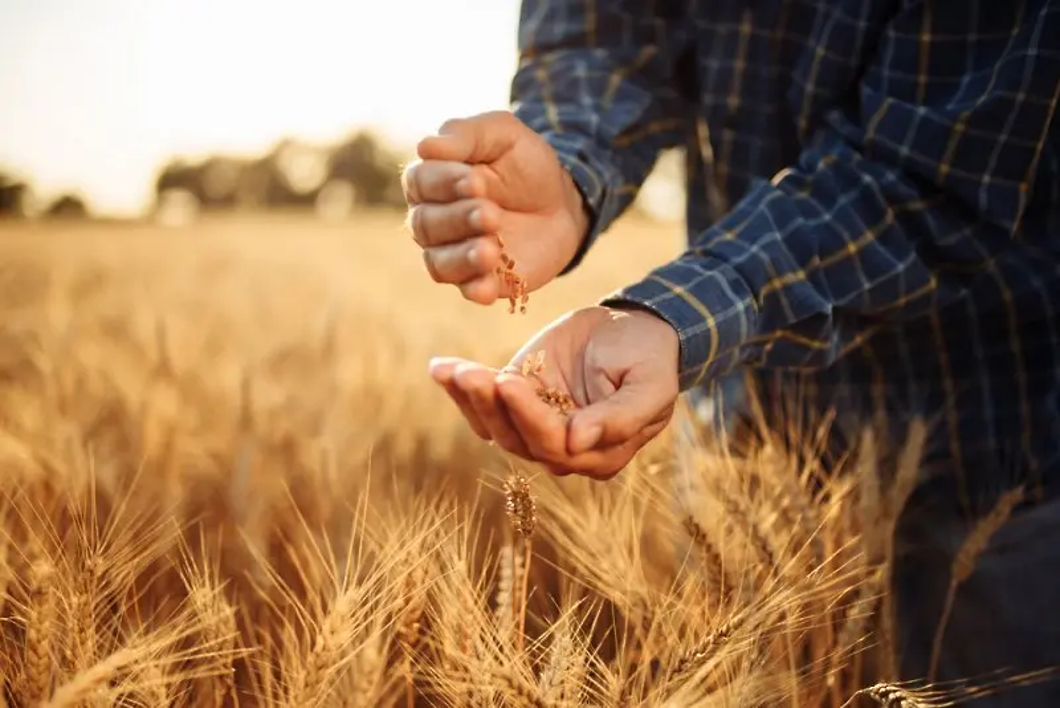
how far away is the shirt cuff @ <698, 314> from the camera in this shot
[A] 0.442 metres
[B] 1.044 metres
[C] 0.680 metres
[B]
